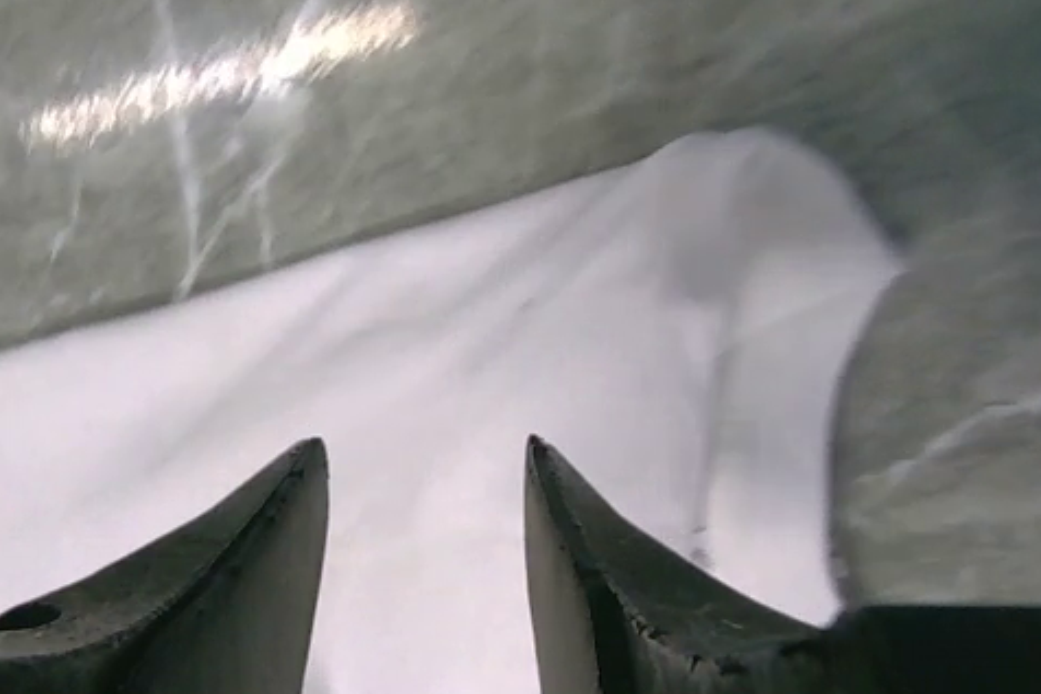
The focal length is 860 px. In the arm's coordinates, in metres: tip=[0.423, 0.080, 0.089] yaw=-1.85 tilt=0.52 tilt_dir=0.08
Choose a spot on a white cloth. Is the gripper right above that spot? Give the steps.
White cloth: at (661, 314)
Where the gripper would land: (493, 319)
Offset right in the picture ≈ 0.041 m
Offset up in the picture ≈ 0.003 m
Picture right, in the arm's axes = (cos(yaw), sin(yaw)) = (cos(-1.85), sin(-1.85)) = (-0.276, -0.961)
Picture up, in the arm's axes = (-sin(yaw), cos(yaw)) = (0.961, -0.276)
Move = offset right · picture right + offset up · picture up = 0.041 · (-0.276, -0.961) + 0.003 · (0.961, -0.276) = (-0.008, -0.040) m
New position = tip + move = (0.423, 0.080) + (-0.008, -0.040) = (0.415, 0.040) m
Distance to move = √((-0.008)² + (-0.040)²) = 0.041 m
Lined up (within 0.02 m)? 0.041 ≥ 0.02, so no
